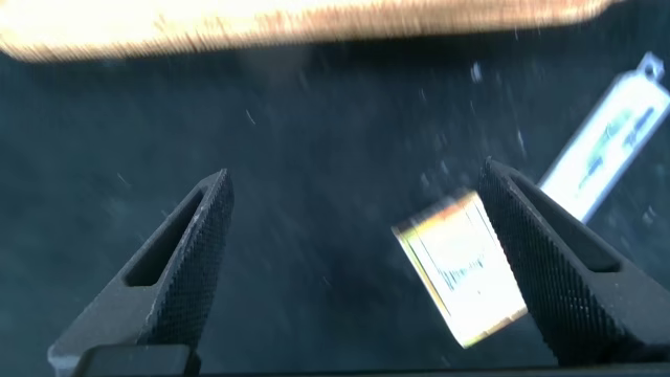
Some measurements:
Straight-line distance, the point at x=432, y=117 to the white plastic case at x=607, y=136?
about 12.8 centimeters
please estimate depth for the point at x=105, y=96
about 21.2 centimeters
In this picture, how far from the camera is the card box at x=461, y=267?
about 23.5 centimeters
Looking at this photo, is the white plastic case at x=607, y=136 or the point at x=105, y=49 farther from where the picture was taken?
the white plastic case at x=607, y=136
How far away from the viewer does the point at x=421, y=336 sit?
about 26.2 centimeters
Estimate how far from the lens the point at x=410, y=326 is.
about 26.0 centimeters
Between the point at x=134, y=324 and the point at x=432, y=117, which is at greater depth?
the point at x=432, y=117
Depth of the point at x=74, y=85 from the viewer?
about 20.9 centimeters
